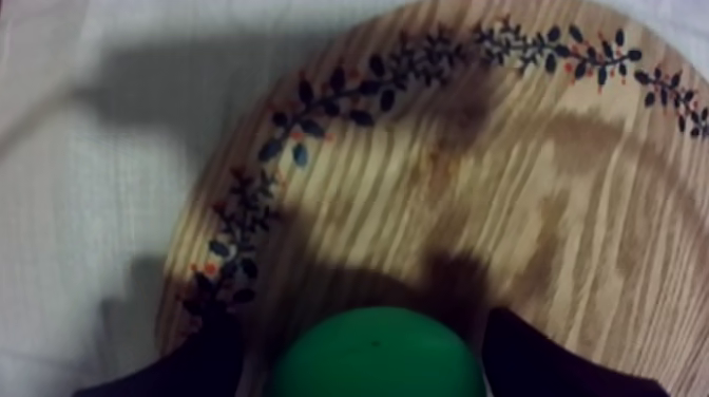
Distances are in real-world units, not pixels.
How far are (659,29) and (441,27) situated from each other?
0.395 ft

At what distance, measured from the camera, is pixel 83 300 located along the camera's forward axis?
15.1cm

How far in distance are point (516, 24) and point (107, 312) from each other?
0.209 metres

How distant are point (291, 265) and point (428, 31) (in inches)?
3.82

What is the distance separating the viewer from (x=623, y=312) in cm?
14.7

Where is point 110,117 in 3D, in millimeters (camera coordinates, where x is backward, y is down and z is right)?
(-141, -34, -98)

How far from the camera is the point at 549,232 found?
0.145m

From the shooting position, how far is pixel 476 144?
14.1cm

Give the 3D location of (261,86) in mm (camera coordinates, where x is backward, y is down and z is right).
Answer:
(-143, -42, -34)

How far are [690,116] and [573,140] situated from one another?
7.5 cm

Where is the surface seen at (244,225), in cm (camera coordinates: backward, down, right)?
(-14.2, 0.8, -3.9)

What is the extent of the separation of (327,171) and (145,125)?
0.075m

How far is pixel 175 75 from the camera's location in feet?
0.462

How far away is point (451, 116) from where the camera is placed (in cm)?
14.0

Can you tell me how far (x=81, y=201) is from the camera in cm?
14.5

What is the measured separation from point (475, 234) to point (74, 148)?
0.543 ft

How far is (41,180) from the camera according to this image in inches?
5.62

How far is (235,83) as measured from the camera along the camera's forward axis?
14.3cm
